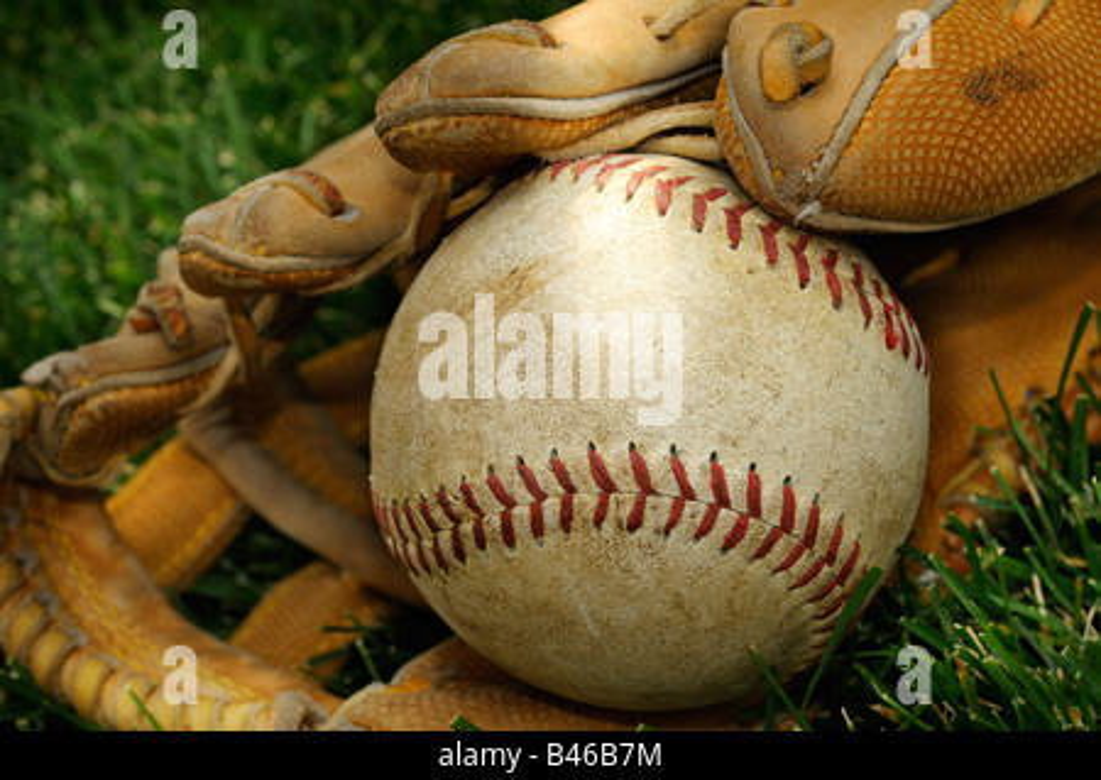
What is the depth value of the baseball, in centimetres?
23.7 centimetres.
Can you estimate how wide the baseball actually is, in centimetres?
7.3 centimetres.
